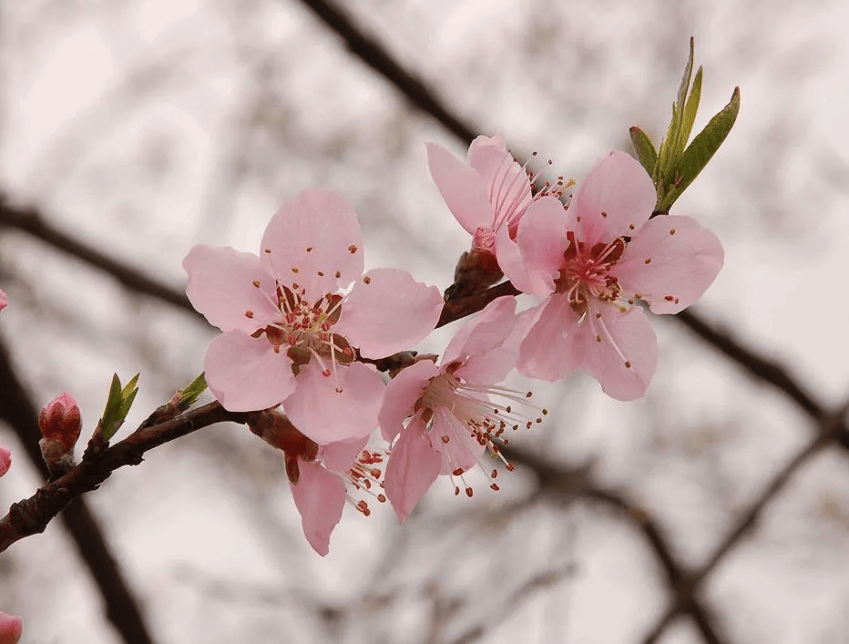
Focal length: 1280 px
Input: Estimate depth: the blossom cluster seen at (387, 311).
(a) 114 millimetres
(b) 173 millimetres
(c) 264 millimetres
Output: (b)
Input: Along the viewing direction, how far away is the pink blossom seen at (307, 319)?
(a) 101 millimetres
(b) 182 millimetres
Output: (b)
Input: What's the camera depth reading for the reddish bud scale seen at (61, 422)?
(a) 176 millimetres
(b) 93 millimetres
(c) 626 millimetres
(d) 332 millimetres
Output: (a)
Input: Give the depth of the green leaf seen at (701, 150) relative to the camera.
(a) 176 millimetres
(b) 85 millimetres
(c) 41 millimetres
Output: (a)
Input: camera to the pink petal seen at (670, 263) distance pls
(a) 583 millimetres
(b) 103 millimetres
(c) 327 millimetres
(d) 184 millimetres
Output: (d)
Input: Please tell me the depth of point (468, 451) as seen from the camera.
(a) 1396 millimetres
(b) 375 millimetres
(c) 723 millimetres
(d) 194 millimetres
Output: (d)
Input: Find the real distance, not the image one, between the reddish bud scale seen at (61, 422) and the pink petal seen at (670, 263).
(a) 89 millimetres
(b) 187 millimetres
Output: (a)
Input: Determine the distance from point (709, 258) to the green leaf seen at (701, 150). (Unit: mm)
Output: 16 millimetres
